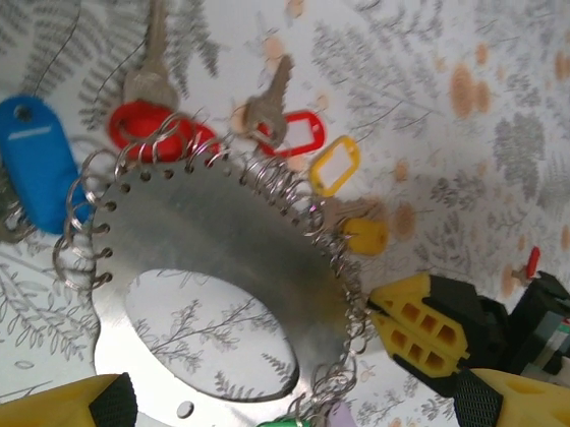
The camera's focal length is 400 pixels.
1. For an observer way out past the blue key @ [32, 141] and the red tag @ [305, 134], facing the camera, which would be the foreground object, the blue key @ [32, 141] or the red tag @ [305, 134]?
the red tag
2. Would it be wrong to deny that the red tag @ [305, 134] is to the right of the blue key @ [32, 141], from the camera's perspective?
yes
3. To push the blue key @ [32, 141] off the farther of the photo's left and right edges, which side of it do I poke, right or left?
left
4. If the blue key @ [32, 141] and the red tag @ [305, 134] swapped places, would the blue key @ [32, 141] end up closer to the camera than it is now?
no
